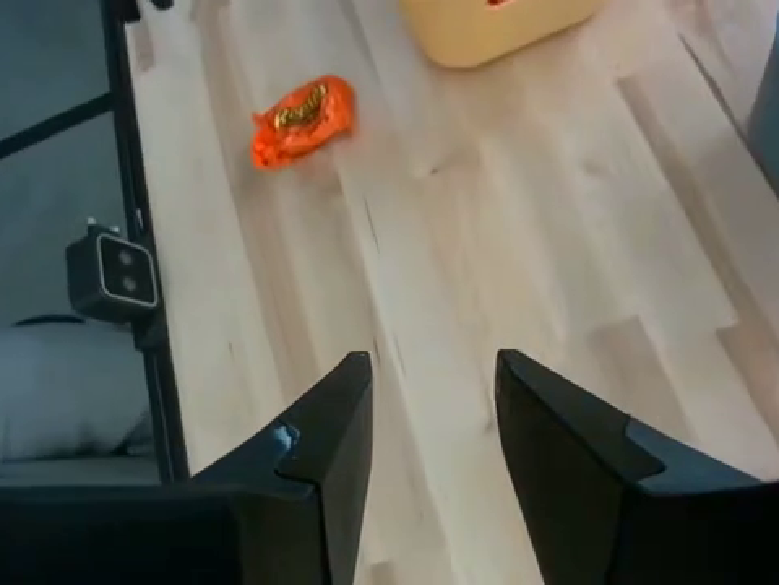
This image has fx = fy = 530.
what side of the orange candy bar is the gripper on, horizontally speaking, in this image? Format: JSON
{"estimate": "right"}
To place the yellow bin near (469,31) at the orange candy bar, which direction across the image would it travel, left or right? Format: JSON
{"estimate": "left"}
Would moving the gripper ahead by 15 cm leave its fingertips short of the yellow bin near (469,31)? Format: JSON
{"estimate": true}
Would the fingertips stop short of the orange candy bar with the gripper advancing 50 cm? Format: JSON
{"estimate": false}
